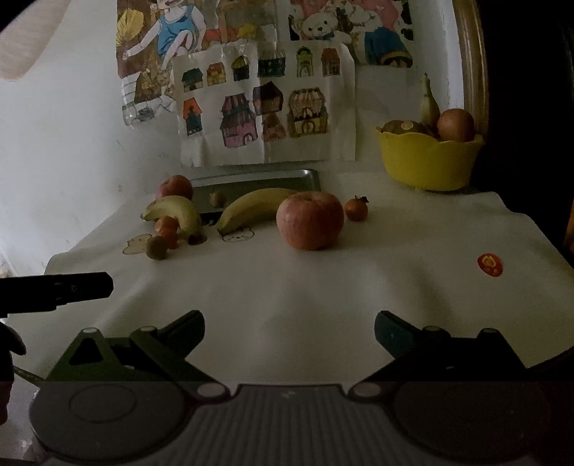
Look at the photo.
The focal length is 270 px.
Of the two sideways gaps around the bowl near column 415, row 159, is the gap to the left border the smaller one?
no

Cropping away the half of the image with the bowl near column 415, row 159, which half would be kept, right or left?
left

